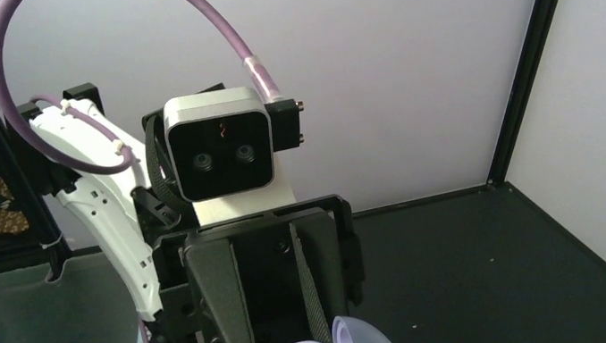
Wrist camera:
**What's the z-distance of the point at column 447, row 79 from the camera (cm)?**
80.6

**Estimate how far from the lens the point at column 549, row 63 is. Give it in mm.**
779

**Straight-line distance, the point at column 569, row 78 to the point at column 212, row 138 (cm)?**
82.7

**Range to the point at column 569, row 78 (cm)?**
73.9

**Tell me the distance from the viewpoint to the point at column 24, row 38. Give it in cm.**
58.4

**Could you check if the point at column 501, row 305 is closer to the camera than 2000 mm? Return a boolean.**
true

